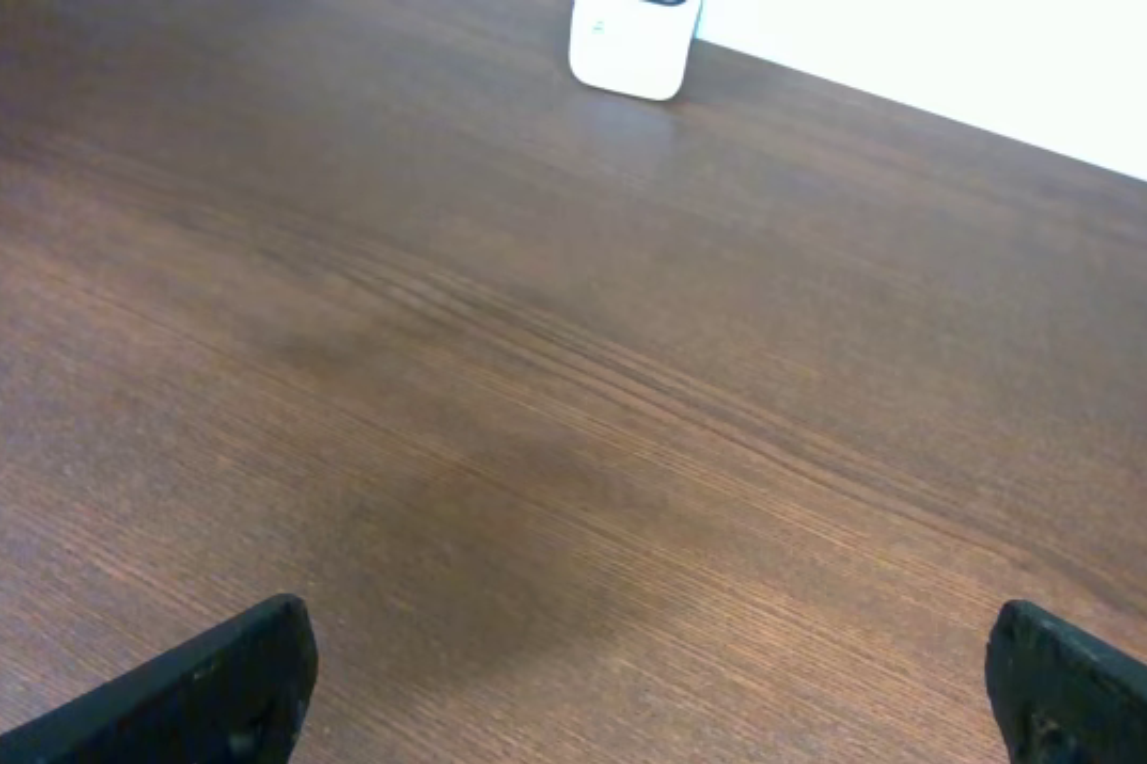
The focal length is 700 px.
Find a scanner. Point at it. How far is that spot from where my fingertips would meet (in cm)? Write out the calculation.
Where the fingertips would meet: pixel (648, 635), depth ≈ 9.5 cm
Scanner: pixel (635, 39), depth ≈ 52.2 cm
Ahead = object depth - fingertip depth = 52.2 - 9.5 = 42.7 cm
Right of the fingertips ≈ -1.0 cm
Down from the fingertips ≈ -29.4 cm
Distance = sqrt(ahead^2 + right^2 + down^2) = sqrt(42.7^2 + (-1.0)^2 + (-29.4)^2) = 51.9 cm
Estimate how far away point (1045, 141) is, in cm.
58.8
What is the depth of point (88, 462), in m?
0.294
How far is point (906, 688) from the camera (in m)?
0.275
